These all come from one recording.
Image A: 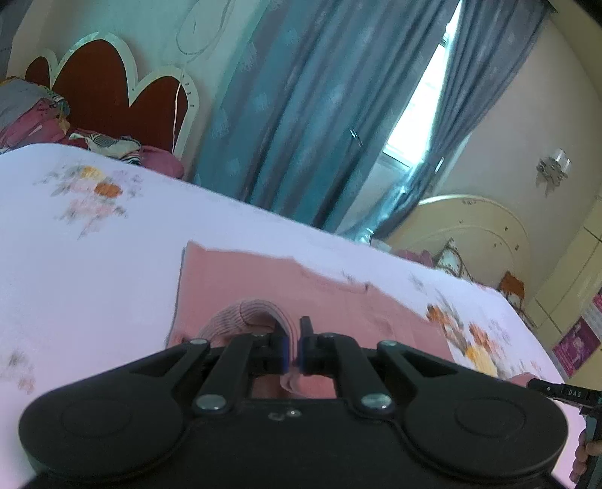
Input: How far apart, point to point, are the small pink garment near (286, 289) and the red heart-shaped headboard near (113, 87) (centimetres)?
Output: 148.4 cm
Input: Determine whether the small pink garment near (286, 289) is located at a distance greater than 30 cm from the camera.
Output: yes
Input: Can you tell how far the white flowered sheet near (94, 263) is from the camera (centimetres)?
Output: 31.1 cm
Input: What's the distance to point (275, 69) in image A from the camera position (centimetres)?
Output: 109.7 cm
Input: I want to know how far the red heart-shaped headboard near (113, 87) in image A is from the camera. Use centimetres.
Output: 106.3 cm
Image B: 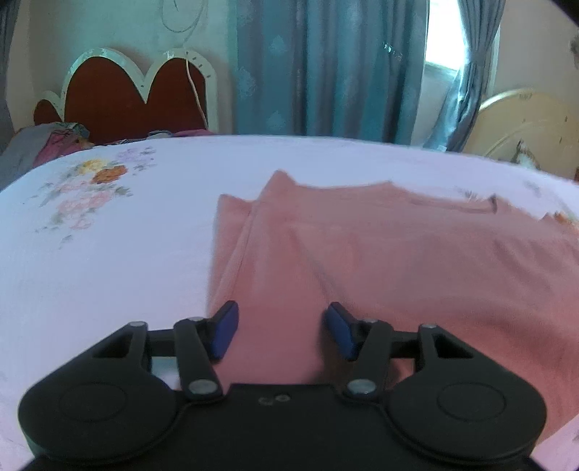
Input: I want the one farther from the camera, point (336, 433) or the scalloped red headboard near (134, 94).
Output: the scalloped red headboard near (134, 94)
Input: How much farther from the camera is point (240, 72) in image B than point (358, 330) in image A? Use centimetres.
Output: 56.0 cm
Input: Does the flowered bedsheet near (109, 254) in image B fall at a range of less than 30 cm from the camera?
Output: yes
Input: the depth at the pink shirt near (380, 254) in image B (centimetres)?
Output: 19.9 cm
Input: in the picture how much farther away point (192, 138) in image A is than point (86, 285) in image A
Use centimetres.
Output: 104.8 cm
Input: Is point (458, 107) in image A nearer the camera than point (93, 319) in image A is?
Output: no
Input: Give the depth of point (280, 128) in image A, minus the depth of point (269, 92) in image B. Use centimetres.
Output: 22.0 cm
